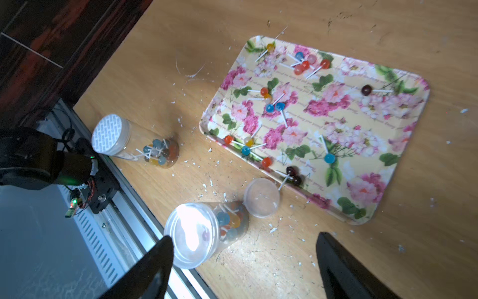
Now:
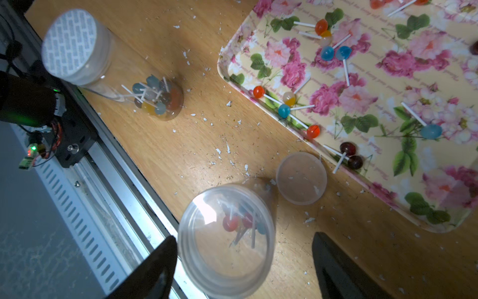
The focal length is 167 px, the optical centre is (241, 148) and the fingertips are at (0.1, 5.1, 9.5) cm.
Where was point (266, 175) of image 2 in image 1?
[239, 199]
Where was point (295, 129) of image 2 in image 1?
[254, 162]
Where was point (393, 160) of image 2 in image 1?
[325, 175]
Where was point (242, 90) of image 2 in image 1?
[217, 139]
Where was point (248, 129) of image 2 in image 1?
[224, 166]
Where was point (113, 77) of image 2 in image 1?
[131, 146]
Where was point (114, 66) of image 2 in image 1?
[131, 139]
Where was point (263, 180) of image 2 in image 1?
[236, 202]
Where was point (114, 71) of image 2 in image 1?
[131, 142]
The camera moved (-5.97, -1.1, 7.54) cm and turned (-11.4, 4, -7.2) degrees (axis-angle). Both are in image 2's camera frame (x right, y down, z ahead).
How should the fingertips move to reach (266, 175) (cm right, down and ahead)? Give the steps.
Match in image 1: (239, 199)
Lens distortion: small
Without the rotation = (239, 199) rotated by (11.4, -4, 7.2) degrees = (223, 163)
Disparity in x = 223 - 266 = -43 px
Pixels from centre = 223 - 241 = -18 px
Depth = (focal length * move right - pixels from centre * move ahead) / disparity = (167 * (-5.97) - (-18) * 7.54) / (-43) = (-996.99 - (-135.72)) / (-43) = -861.27 / (-43) = 20.0 cm
Right of the camera ≈ 2.9 cm
Down from the camera ≈ 3.0 cm
From the fingertips = (right, down, depth) - fingertips = (2.9, 3.0, 20.0) - (0.1, 5.1, 9.5) = (2.8, -2.1, 10.5) cm
If I closed now, would that point be between the fingertips? no
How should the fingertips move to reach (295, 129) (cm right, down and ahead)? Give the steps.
Match in image 1: (254, 162)
Lens distortion: small
Without the rotation = (254, 162) rotated by (11.4, -4, 7.2) degrees = (243, 130)
Disparity in x = 243 - 295 = -52 px
Pixels from centre = 243 - 241 = 2 px
Depth = (focal length * move right - pixels from centre * move ahead) / disparity = (167 * (-5.97) - 2 * 7.54) / (-52) = (-996.99 - 15.08) / (-52) = -1012.07 / (-52) = 19.5 cm
Right of the camera ≈ 6.2 cm
Down from the camera ≈ -2.0 cm
From the fingertips = (right, down, depth) - fingertips = (6.2, -2.0, 19.5) - (0.1, 5.1, 9.5) = (6.1, -7.1, 10.0) cm
If I closed now, would that point be between the fingertips? no
